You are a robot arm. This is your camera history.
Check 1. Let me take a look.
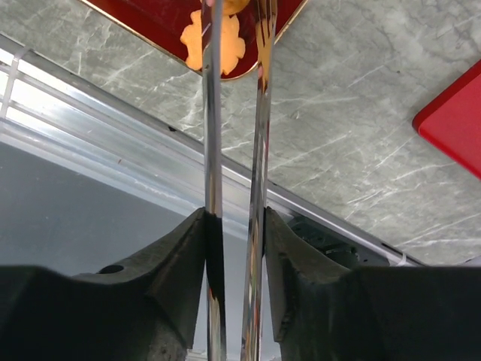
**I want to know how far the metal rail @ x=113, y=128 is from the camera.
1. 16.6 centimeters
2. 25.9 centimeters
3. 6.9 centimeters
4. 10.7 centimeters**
2.

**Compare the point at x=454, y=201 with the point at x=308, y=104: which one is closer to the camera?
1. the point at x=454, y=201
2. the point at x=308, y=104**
2.

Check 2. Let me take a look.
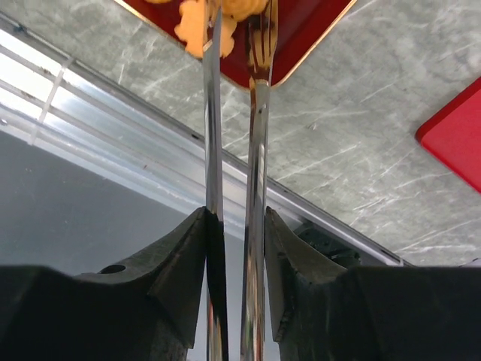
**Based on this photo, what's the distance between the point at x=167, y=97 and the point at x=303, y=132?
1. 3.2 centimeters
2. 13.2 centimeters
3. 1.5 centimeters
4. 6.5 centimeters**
2.

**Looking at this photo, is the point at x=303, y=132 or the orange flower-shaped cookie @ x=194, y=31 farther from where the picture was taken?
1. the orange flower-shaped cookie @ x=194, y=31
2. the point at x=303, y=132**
2.

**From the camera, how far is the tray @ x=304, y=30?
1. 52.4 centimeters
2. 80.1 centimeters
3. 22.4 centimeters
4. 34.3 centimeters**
3.

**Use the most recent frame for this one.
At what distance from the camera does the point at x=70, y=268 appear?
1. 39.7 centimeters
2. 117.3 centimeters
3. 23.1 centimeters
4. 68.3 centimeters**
1.

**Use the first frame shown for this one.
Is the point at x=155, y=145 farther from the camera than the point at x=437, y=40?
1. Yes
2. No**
1.

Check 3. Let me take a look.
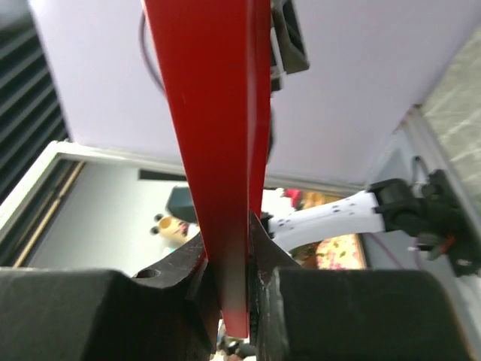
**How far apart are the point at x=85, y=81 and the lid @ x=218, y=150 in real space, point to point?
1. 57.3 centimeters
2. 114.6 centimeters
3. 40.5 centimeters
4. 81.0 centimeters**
4.

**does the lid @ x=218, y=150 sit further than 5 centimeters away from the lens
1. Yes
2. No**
1.

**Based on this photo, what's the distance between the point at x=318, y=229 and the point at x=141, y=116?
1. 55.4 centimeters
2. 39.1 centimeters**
1.

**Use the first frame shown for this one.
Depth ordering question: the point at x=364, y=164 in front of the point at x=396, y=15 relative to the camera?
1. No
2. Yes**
1.

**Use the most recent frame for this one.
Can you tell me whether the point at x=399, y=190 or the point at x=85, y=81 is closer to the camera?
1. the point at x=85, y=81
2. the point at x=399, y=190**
2.

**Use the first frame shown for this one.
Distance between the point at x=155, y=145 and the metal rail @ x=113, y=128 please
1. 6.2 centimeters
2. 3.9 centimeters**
2.

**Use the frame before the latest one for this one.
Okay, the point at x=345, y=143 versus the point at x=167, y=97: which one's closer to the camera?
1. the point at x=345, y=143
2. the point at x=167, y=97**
2.

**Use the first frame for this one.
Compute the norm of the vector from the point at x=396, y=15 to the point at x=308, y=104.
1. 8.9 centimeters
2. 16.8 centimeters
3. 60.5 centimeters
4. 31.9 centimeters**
1.

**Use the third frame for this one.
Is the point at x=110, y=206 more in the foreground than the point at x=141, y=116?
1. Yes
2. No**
2.

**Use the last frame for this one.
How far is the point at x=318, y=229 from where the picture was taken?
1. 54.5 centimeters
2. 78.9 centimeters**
1.

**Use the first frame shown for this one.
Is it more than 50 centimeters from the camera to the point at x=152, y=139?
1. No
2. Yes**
1.

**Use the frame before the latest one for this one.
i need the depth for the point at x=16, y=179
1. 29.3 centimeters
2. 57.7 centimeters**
1.

